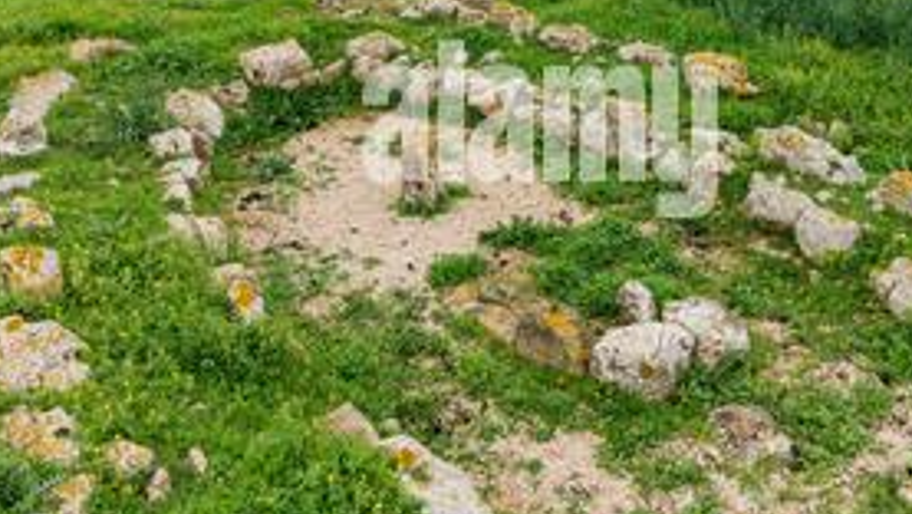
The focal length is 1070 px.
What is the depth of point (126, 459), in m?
6.602
